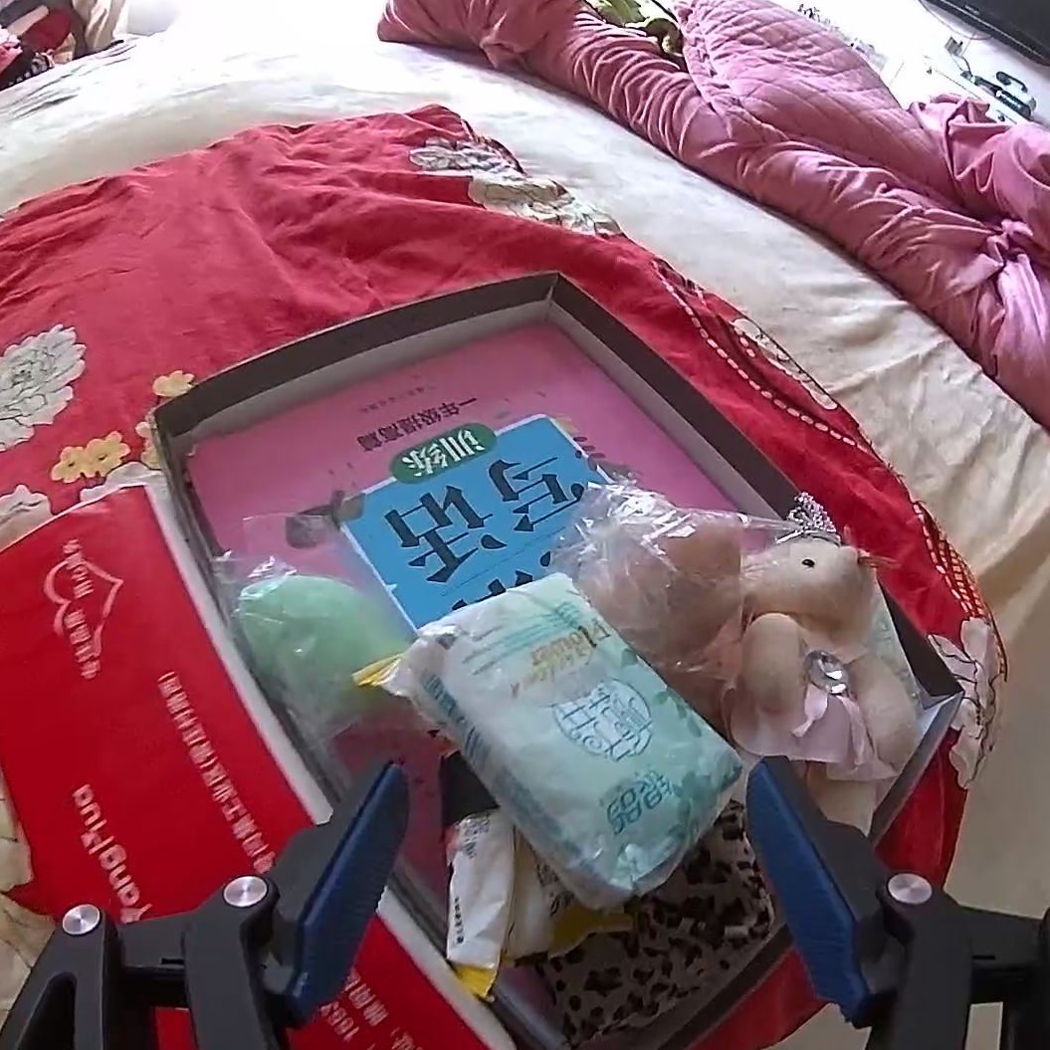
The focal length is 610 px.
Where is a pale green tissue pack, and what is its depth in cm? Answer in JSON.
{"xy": [607, 771], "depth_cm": 12.6}
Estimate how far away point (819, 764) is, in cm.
16.0
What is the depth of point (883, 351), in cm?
43.3
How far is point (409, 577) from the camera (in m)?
0.228
